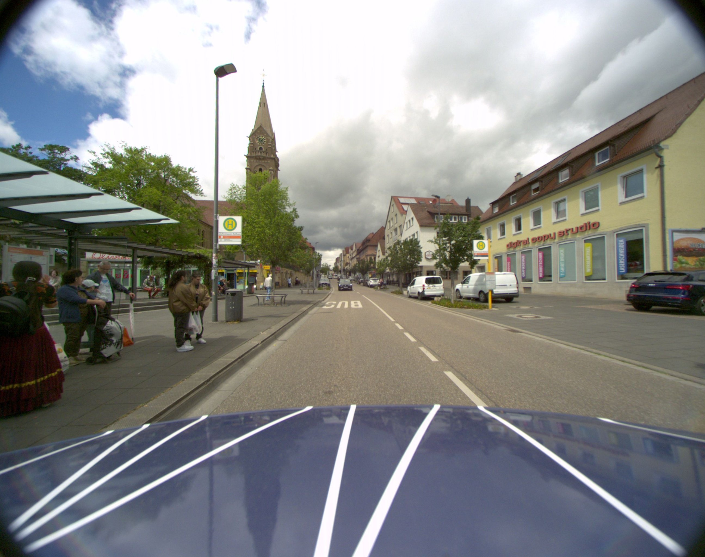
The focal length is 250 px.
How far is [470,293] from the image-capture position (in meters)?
16.1

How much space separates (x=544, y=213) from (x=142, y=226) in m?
23.5

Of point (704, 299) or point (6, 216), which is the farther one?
point (704, 299)

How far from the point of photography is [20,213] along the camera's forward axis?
10.3 ft

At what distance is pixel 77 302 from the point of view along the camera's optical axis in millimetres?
4019

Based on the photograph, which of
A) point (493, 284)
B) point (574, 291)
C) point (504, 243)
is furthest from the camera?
point (504, 243)

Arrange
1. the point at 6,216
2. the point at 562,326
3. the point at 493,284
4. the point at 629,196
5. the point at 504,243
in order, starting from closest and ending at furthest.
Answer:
the point at 6,216 < the point at 562,326 < the point at 493,284 < the point at 629,196 < the point at 504,243

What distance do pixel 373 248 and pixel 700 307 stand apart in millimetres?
62054

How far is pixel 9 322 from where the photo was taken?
2.38 meters

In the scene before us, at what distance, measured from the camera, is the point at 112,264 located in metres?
28.2

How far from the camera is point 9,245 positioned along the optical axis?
30.5ft

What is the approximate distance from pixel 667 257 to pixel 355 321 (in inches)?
603

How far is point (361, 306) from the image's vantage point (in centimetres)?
1442

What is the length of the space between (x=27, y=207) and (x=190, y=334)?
275 cm

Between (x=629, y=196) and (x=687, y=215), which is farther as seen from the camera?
(x=629, y=196)

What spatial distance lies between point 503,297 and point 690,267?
8.10m

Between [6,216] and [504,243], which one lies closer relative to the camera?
[6,216]

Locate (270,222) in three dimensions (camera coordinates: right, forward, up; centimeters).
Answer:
(-419, 1246, 293)

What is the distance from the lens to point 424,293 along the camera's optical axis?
17.1 meters

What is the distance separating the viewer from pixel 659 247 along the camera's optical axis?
12068mm

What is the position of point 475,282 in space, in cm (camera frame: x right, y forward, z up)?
(766, 1558, -5)

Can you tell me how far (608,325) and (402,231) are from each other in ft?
123

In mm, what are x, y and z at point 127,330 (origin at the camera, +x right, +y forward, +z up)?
(-4819, 5280, -1039)
